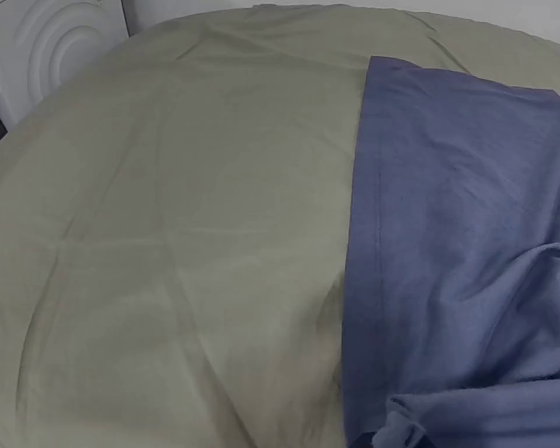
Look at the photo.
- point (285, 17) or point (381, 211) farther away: point (285, 17)
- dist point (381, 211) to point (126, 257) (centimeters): 17.9
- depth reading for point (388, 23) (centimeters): 60.7
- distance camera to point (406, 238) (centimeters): 18.9
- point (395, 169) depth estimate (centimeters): 24.0
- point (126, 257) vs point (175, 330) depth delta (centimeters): 5.0
